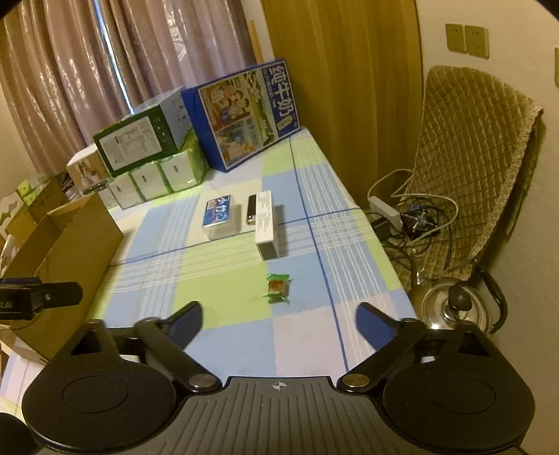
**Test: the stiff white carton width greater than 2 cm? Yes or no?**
Yes.

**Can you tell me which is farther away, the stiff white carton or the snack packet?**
The stiff white carton.

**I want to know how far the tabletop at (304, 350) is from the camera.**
27.7 cm.

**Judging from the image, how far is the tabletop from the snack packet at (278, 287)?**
9.1 cm.

